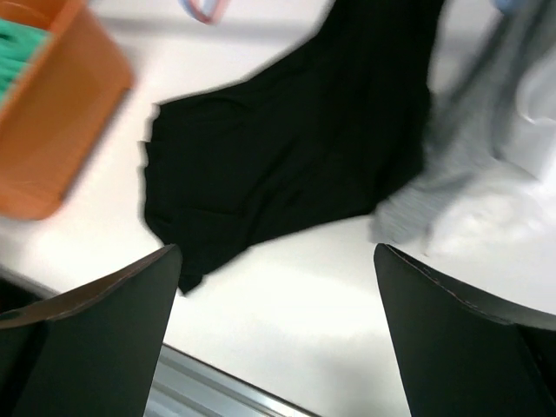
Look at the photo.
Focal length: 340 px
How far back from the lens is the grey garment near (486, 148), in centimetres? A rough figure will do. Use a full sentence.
The camera is separated from the grey garment near (486, 148) by 28 cm.
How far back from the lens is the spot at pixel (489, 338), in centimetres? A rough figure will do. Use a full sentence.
The camera is separated from the spot at pixel (489, 338) by 7 cm.
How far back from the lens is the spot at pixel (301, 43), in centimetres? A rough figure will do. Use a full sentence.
The camera is separated from the spot at pixel (301, 43) by 56 cm.
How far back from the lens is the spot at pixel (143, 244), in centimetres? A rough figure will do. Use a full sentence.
The camera is separated from the spot at pixel (143, 244) by 50 cm.
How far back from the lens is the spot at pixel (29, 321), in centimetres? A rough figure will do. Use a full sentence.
The camera is separated from the spot at pixel (29, 321) by 7 cm.
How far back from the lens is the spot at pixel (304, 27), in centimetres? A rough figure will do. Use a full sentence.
The camera is separated from the spot at pixel (304, 27) by 58 cm.
